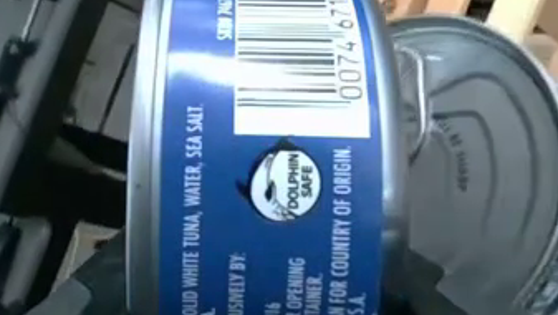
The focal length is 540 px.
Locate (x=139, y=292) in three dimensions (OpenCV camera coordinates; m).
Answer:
(-0.018, 0.017, 0.067)

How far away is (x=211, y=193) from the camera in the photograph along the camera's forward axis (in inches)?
2.67

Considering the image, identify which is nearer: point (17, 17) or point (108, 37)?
point (17, 17)

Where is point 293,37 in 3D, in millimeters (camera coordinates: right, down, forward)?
(2, -17, 77)

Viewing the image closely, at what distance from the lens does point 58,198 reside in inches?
27.96

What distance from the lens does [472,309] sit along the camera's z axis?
0.233ft

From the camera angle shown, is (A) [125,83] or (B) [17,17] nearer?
(B) [17,17]

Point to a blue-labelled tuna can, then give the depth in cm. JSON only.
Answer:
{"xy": [264, 199], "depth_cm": 6.8}

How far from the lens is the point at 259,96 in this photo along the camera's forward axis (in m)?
0.071

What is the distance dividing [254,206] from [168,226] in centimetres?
1.1

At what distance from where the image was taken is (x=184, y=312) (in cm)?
6.8

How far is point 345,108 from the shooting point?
0.072 meters

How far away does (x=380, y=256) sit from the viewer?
7.0 centimetres

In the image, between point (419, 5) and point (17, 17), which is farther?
point (17, 17)

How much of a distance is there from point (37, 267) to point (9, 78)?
25.8 cm

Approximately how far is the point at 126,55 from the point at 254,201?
109.91 inches

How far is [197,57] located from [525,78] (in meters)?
0.095

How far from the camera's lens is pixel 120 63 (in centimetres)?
271.0
